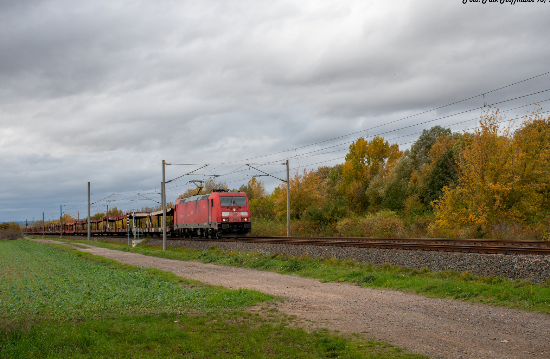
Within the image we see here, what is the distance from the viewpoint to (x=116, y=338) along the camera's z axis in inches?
291

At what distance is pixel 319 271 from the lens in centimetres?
1736

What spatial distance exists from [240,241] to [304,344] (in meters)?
21.8

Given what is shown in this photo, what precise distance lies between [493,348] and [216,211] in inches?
1146

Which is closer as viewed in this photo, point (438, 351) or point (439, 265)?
point (438, 351)

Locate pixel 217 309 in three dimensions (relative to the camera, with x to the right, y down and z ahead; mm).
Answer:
(-1478, 3352, 10506)

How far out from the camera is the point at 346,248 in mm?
19637

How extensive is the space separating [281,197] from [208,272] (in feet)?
105

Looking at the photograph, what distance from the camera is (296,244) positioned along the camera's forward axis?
23.5m

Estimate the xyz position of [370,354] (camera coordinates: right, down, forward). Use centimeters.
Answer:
(157, 289, 670)

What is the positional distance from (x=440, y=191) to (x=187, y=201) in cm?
2635

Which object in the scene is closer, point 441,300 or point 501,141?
point 441,300

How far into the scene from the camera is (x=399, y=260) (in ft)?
53.6

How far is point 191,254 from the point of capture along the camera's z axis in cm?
2813

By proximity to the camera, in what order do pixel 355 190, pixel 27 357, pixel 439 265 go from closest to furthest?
pixel 27 357 → pixel 439 265 → pixel 355 190

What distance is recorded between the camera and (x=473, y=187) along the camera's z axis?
2661 cm

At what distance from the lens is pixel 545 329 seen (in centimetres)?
820

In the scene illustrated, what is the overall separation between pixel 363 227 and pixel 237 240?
34.1 feet

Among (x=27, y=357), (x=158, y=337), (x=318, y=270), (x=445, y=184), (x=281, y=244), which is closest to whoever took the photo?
(x=27, y=357)

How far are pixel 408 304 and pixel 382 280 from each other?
11.0 ft

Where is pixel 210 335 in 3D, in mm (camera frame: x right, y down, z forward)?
(-1245, 3010, 7880)

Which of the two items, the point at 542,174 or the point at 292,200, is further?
the point at 292,200

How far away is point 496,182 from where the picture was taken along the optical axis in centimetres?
2625
